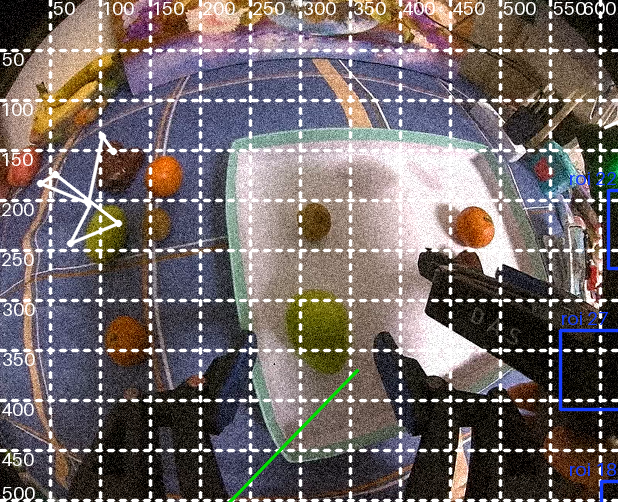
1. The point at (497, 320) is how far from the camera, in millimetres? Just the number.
66
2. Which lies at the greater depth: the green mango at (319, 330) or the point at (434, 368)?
point at (434, 368)
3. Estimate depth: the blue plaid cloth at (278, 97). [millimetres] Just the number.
213
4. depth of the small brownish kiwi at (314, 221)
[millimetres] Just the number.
156
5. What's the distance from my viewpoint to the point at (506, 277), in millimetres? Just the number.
143
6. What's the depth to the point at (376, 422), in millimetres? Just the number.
140
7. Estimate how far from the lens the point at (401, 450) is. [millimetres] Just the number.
137
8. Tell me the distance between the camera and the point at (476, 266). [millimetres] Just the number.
159
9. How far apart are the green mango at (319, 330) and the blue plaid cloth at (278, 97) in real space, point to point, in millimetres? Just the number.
249
